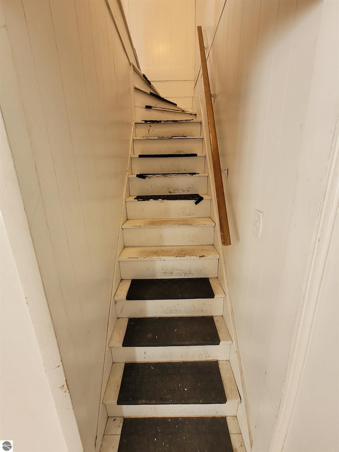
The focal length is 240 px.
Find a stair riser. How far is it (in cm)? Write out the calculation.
Location: (174, 410)
Endpoints: (107, 410), (237, 408)
Span in pixels = √((237 - 107)² + (410 - 408)²) = 130 px
True span ≈ 71.8 cm
Distance from the camera = focal length · true span / span in pixels = 240 · 71.8 / 130 = 132.6 cm
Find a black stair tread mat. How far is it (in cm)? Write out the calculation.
Location: (171, 383)
Endpoints: (121, 385), (221, 382)
Span in pixels = √((221 - 121)² + (385 - 382)²) = 100 px
True span ≈ 58.0 cm
Distance from the camera = focal length · true span / span in pixels = 240 · 58.0 / 100 = 139.2 cm
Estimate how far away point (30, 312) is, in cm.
78.8
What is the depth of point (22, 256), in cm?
74.4
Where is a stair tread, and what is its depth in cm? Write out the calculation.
Location: (118, 377)
Endpoints: (107, 385), (235, 384)
Span in pixels = √((235 - 107)² + (385 - 384)²) = 128 px
True span ≈ 73.8 cm
Distance from the camera = focal length · true span / span in pixels = 240 · 73.8 / 128 = 138.4 cm
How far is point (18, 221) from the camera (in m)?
0.72
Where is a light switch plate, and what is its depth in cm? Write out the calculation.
Location: (258, 223)
Endpoints: (257, 236), (258, 210)
Span in pixels = √((258 - 257)² + (236 - 210)²) = 26 px
True span ≈ 11.8 cm
Distance from the camera = focal length · true span / span in pixels = 240 · 11.8 / 26 = 108.9 cm
